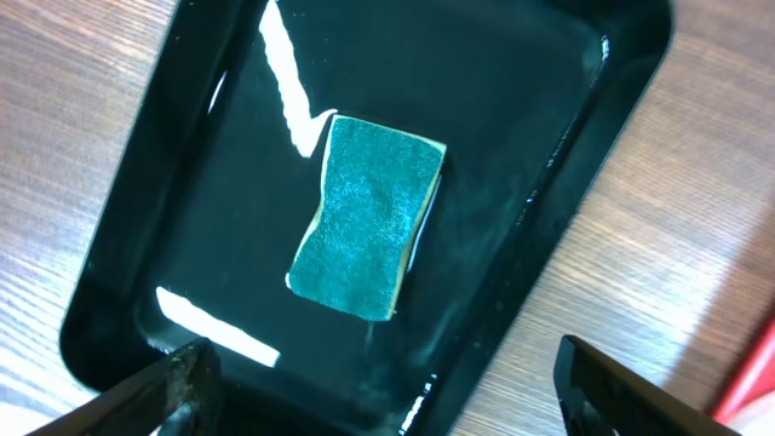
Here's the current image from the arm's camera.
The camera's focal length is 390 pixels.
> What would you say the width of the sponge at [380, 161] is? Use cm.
I'd put it at 4.8 centimetres.
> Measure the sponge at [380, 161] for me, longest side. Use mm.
It's about 86 millimetres long.
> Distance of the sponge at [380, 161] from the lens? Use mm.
Roughly 174 millimetres.
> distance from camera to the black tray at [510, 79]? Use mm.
Somewhere near 193 millimetres.
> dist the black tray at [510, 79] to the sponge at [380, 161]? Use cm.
The distance is about 7.9 centimetres.
